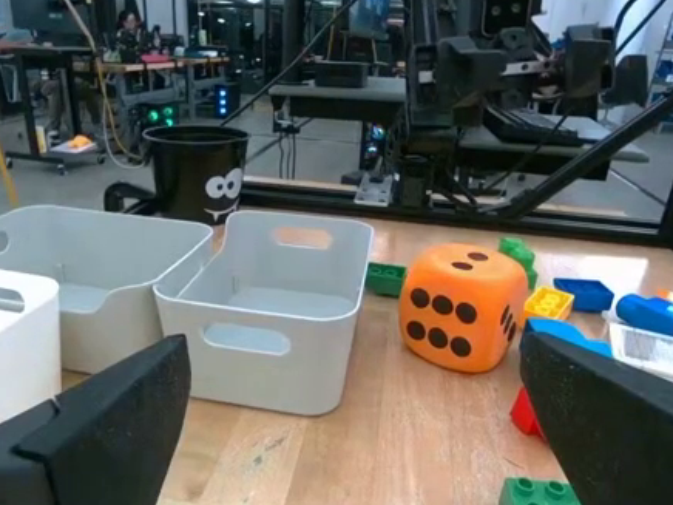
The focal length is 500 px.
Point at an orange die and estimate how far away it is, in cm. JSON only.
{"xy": [465, 288], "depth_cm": 37.6}
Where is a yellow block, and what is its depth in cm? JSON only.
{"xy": [551, 303], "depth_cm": 44.5}
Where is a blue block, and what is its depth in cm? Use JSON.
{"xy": [650, 314], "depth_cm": 44.4}
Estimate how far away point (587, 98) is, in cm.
44.9
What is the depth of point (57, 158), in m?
3.734
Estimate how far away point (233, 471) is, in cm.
30.0
